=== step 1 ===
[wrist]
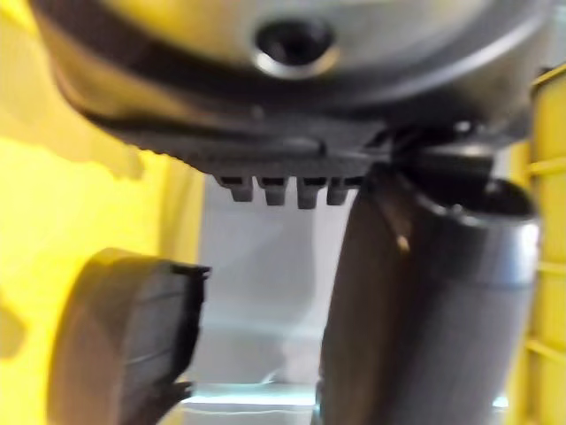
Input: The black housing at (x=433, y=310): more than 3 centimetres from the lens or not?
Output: yep
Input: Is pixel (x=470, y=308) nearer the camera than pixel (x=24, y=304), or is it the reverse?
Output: pixel (x=470, y=308)
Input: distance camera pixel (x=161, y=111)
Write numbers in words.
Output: five centimetres
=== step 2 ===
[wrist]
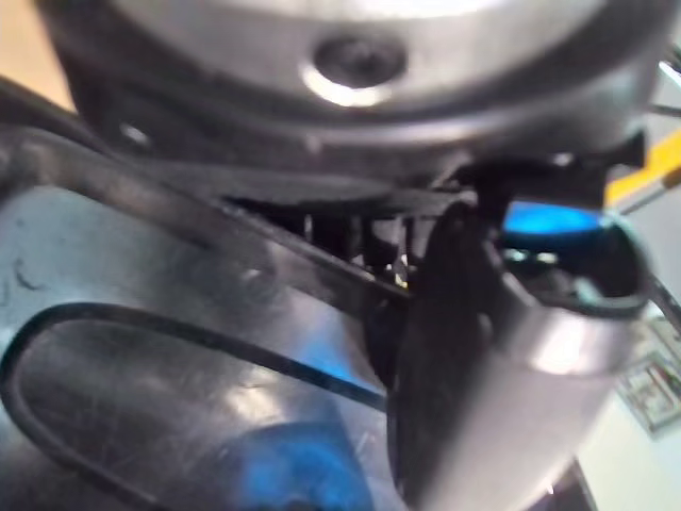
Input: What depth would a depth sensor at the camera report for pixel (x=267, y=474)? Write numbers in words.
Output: twelve centimetres
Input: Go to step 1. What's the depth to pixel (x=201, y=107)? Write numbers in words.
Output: five centimetres
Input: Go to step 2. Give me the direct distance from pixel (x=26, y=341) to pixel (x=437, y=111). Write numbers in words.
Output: sixteen centimetres
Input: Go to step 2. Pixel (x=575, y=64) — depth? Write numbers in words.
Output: four centimetres
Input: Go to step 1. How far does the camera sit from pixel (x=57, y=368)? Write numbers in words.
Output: fifteen centimetres
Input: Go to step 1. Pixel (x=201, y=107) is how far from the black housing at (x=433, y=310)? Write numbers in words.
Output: five centimetres
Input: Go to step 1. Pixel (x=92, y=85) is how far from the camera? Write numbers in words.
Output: five centimetres
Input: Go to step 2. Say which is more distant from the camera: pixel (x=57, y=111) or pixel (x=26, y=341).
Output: pixel (x=26, y=341)
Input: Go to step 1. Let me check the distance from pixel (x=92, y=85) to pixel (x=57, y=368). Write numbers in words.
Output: eighteen centimetres
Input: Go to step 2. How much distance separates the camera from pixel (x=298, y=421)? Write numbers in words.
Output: eleven centimetres
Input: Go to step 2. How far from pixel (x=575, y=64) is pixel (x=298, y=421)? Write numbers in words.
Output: twelve centimetres
